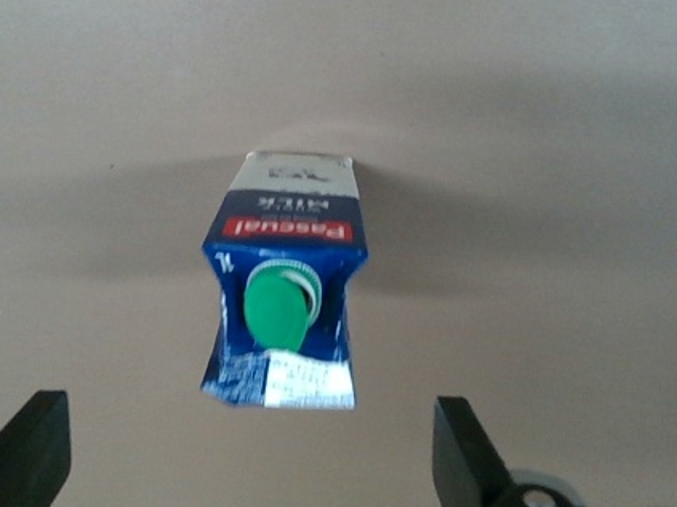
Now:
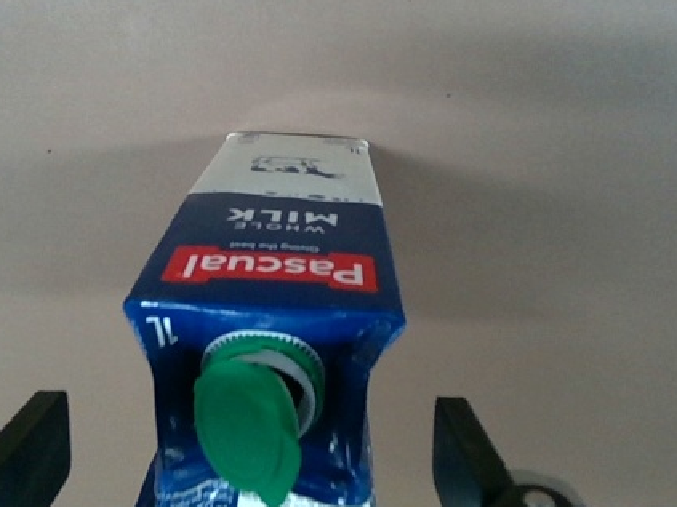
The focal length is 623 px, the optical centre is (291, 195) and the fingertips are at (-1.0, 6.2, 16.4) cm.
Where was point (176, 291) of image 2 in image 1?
[232, 240]
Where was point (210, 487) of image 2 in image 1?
[252, 357]
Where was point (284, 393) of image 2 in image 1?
[297, 292]
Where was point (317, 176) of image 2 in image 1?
[315, 180]
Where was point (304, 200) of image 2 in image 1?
[307, 194]
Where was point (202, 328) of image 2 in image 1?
[248, 260]
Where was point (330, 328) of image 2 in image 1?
[324, 260]
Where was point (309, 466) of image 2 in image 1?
[311, 342]
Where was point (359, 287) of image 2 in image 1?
[341, 239]
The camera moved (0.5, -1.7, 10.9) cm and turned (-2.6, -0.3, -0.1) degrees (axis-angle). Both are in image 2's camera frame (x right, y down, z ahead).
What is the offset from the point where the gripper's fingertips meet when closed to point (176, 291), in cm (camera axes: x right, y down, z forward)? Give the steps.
In image 1: (232, 240)
Lens distortion: small
Corrected for the turn = (232, 240) rotated by (2.6, 0.3, 0.1) degrees = (235, 212)
Disparity in y = 212 − 291 = -79 px
Pixels from centre = 212 − 195 = 17 px
Depth = (focal length × move down − pixels from centre × move ahead) ÷ disparity = (623 × (-1.7) − 17 × 10.9) ÷ (-79) = (-1059.1 − 185.3) ÷ (-79) = -1244.4 ÷ (-79) = 15.8 cm
Right of the camera = (x − centre x) × depth ÷ focal length = (176 − 291) × 15.8 ÷ 623 = -2.9 cm
Down from the camera = (y − centre y) × depth ÷ focal length = (291 − 195) × 15.8 ÷ 623 = 2.4 cm
Offset = (right, down, depth) − fingertips = (-2.9, 2.4, 15.8) − (-1.0, 6.2, 16.4) = (-1.9, -3.8, -0.6) cm
If I closed now, would that point be between the fingertips? no
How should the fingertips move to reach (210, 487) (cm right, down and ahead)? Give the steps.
In image 1: (252, 357)
Lens distortion: small
Corrected for the turn = (252, 357) rotated by (2.6, 0.3, 0.1) degrees = (255, 327)
Disparity in y = 327 − 487 = -160 px
Pixels from centre = 327 − 195 = 132 px
Depth = (focal length × move down − pixels from centre × move ahead) ÷ disparity = (623 × (-1.7) − 132 × 10.9) ÷ (-160) = (-1059.1 − 1438.8) ÷ (-160) = -2497.9 ÷ (-160) = 15.6 cm
Right of the camera = (x − centre x) × depth ÷ focal length = (210 − 291) × 15.6 ÷ 623 = -2.0 cm
Down from the camera = (y − centre y) × depth ÷ focal length = (487 − 195) × 15.6 ÷ 623 = 7.3 cm
Offset = (right, down, depth) − fingertips = (-2.0, 7.3, 15.6) − (-1.0, 6.2, 16.4) = (-1.0, 1.1, -0.8) cm
If I closed now, would that point be between the fingertips? maybe
